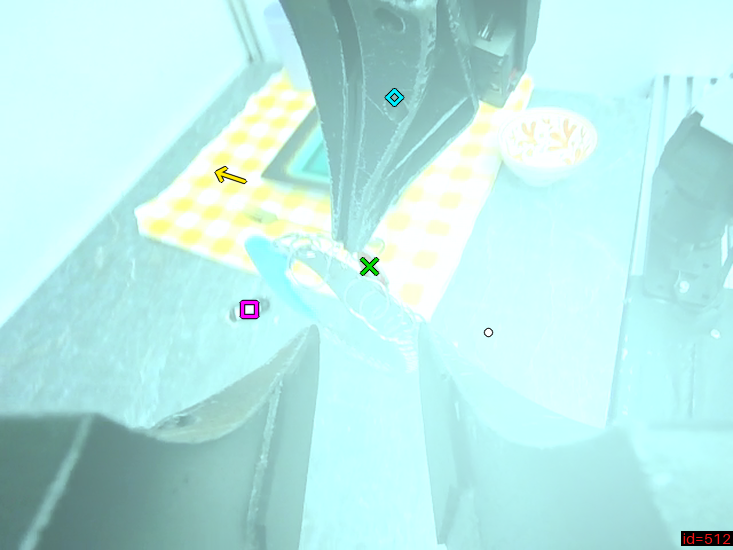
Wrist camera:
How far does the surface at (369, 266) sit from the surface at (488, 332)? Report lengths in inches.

roughly 11.5 inches

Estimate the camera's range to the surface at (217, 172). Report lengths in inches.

roughly 26.8 inches

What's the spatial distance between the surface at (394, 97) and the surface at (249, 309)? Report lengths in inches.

roughly 17.0 inches

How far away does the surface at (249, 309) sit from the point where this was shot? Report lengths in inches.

roughly 20.6 inches

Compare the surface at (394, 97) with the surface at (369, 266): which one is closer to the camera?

the surface at (394, 97)

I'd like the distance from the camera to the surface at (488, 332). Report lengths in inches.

roughly 18.4 inches

